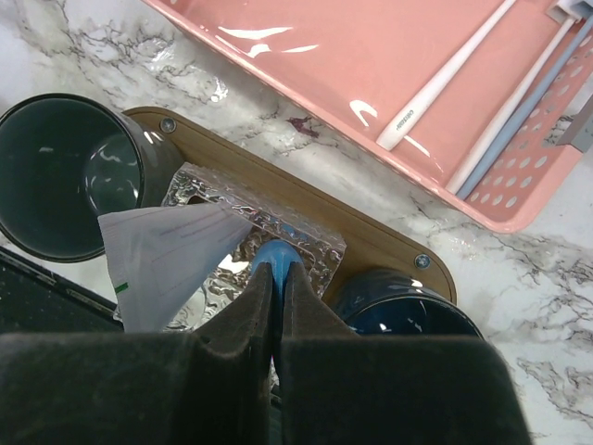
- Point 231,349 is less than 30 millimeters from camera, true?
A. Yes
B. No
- B
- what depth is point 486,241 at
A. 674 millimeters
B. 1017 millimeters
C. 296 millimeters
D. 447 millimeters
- C
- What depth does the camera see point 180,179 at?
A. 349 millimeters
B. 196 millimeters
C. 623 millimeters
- B
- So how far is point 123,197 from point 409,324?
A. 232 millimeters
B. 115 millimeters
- A
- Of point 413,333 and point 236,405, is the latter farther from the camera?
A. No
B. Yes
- A
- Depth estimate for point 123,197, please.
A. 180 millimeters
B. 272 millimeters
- B
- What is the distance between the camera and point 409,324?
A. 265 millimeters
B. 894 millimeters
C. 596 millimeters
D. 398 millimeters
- A
